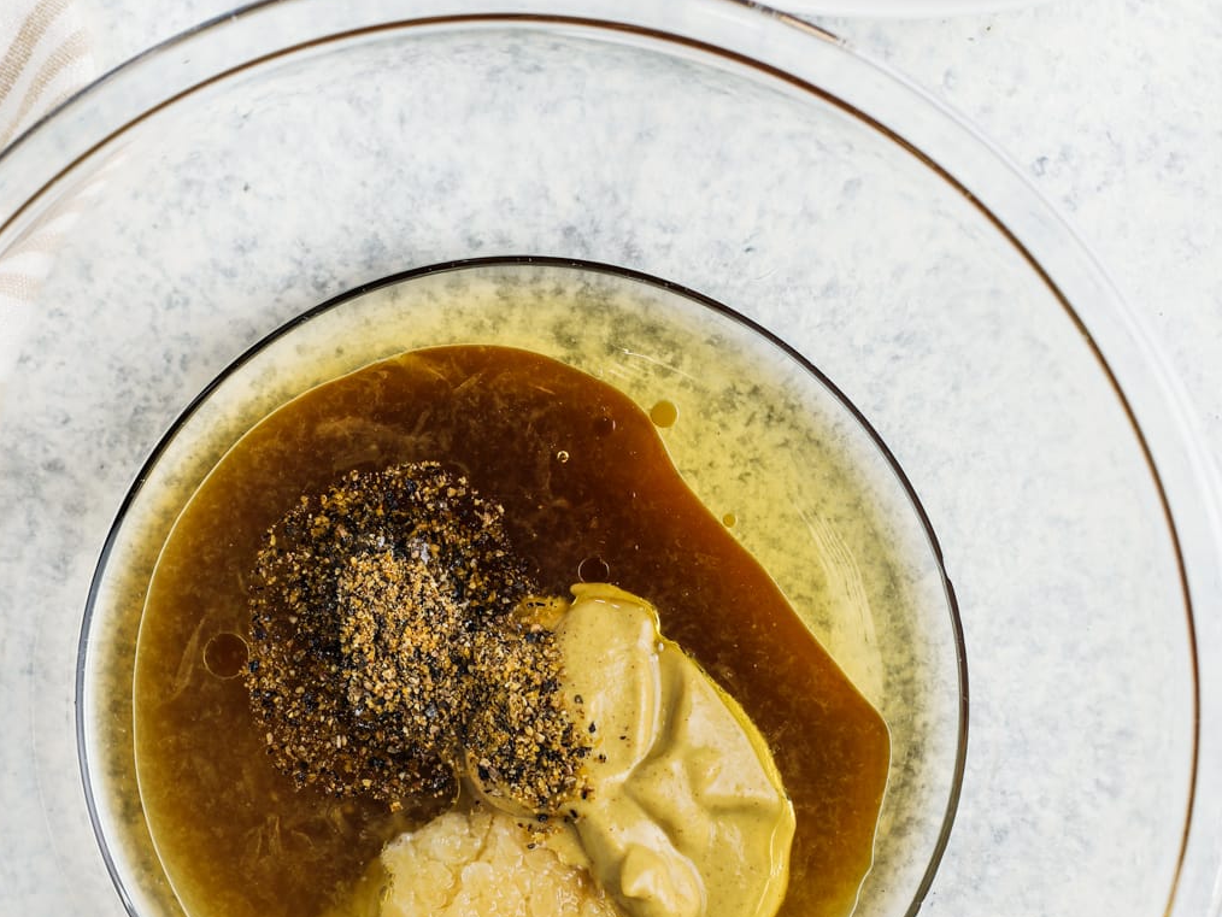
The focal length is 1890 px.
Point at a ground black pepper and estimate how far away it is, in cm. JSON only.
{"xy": [405, 647], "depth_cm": 31.2}
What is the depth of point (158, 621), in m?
0.340
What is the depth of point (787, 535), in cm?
34.5
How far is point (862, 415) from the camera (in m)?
0.339
